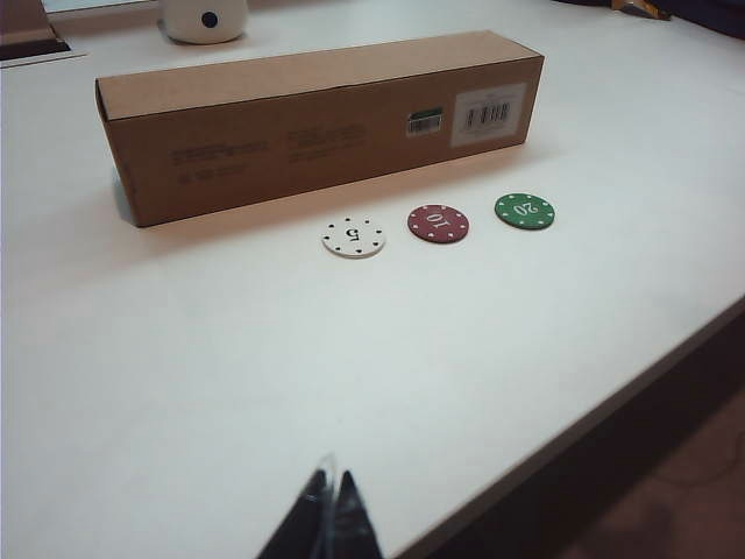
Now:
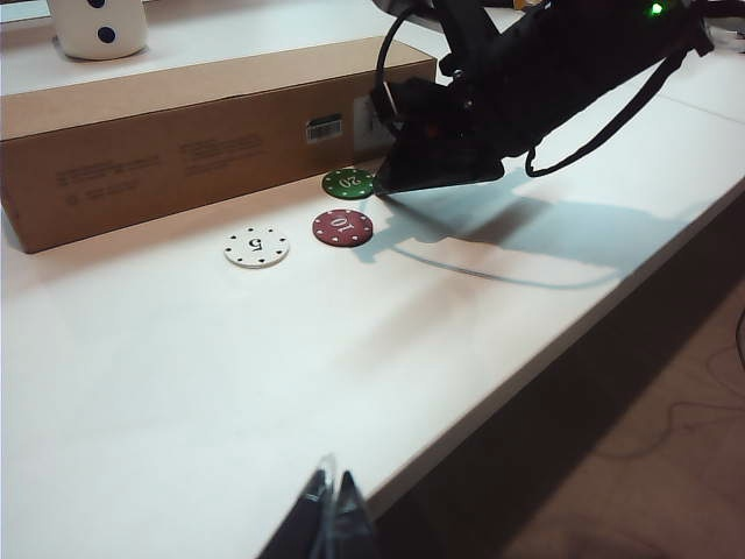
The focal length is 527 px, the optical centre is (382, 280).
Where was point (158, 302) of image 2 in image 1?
[260, 284]
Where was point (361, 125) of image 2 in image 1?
[460, 120]
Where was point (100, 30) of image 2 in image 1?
[204, 15]
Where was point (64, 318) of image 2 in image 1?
[173, 292]
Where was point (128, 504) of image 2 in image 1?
[235, 479]
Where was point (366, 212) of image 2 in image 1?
[461, 209]
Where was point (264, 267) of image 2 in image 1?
[361, 258]
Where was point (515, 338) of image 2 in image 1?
[619, 352]
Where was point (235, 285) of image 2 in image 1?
[333, 274]
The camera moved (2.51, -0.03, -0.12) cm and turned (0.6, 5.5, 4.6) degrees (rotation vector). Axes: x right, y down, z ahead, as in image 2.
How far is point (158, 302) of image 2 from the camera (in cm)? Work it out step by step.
Same point in image 1: (260, 284)
Lens distortion: small
With the camera's turn undone = (260, 284) rotated by (-0.6, -5.5, -4.6) degrees = (206, 302)
Parallax in x = 206 - 158 = 48 px
Pixels from centre = 206 - 382 = -176 px
Depth = (focal length × move right - pixels from centre × move ahead) / parallax = (527 × 2.51 - (-176) × (-0.12)) / 48 = (1322.77 - 21.12) / 48 = 1301.65 / 48 = 27.1 cm
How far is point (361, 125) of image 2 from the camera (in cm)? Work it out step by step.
Same point in image 1: (460, 120)
Lens distortion: small
With the camera's turn undone = (460, 120) rotated by (-0.6, -5.5, -4.6) degrees = (396, 124)
Parallax in x = 396 - 361 = 35 px
Pixels from centre = 396 - 382 = 14 px
Depth = (focal length × move right - pixels from centre × move ahead) / parallax = (527 × 2.51 - 14 × (-0.12)) / 35 = (1322.77 - (-1.68)) / 35 = 1324.45 / 35 = 37.8 cm
